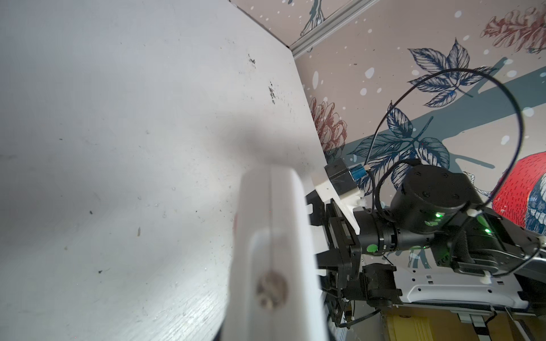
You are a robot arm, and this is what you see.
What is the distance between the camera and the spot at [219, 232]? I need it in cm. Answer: Around 27.4 centimetres.
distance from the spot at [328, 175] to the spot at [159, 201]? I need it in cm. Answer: Estimated: 19.8 centimetres.
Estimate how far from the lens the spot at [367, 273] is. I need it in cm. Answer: Roughly 48.1 centimetres from the viewpoint.
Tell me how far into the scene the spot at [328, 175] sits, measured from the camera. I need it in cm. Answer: Roughly 23.2 centimetres from the viewpoint.
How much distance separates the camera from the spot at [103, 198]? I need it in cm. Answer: Roughly 18.0 centimetres.
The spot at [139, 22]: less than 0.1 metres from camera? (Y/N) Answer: N
